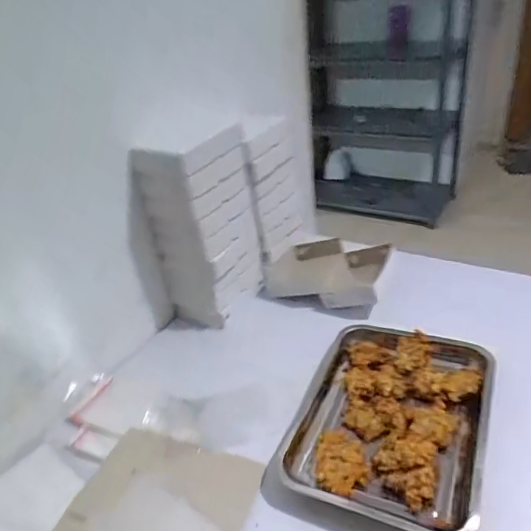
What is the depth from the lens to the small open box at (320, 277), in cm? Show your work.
Edge pixels: (265, 267), (376, 281)
Real size across the line of sight ≈ 24.8 cm
Size in pixels = √((376 − 265)² + (281 − 267)²) = 112 px
Focal length ≈ 480 px
Distance from the camera = focal length × real size / size in pixels = 480 × 24.8 / 112 = 106.3 cm
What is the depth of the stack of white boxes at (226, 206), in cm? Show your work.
Edge pixels: (214, 114), (214, 327)
Real size across the line of sight ≈ 42.8 cm
Size in pixels = 327 − 114 = 213 px
Distance from the camera = focal length × real size / size in pixels = 480 × 42.8 / 213 = 96.5 cm
